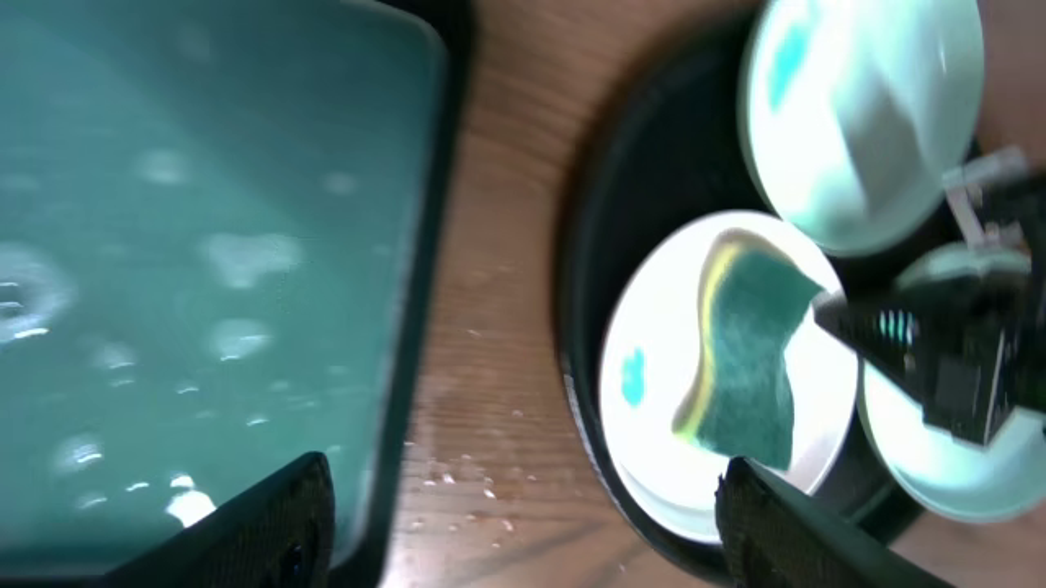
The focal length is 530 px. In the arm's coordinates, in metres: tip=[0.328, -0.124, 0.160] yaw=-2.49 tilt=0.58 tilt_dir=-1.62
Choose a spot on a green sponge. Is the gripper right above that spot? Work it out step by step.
Green sponge: pixel (736, 414)
Where the gripper would land: (387, 360)
Offset right in the image ≈ 0.189 m
Offset up in the image ≈ -0.037 m
Image right, in the arm's axes = (cos(yaw), sin(yaw)) = (cos(-2.49), sin(-2.49)) = (-0.795, -0.606)
Image up, in the arm's axes = (-sin(yaw), cos(yaw)) = (0.606, -0.795)
Move = offset right × image right + offset up × image up = 0.189 × (-0.795, -0.606) + (-0.037) × (0.606, -0.795) = (-0.173, -0.085) m
Goal = tip + move = (0.328, -0.124) + (-0.173, -0.085) = (0.155, -0.209) m
Length of the move = √((-0.173)² + (-0.085)²) = 0.193 m
Lined up (within 0.02 m)? 0.193 ≥ 0.02, so no
